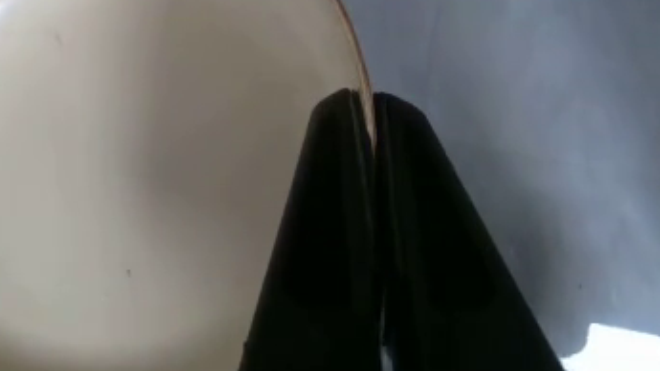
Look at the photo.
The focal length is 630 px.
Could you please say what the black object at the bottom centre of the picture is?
It appears to be the gripper's pair of tapered fingers, closed around a thin rim.
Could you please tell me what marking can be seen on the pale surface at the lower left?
There is a tiny dark speck on it.
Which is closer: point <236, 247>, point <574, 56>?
Point <236, 247> sits closer.
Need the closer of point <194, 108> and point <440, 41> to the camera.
Point <194, 108>, I think.
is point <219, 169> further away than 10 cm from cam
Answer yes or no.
Yes
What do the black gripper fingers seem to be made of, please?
Possibly black plastic or rubber
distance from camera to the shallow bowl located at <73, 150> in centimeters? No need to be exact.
The camera is 18 cm from the shallow bowl located at <73, 150>.
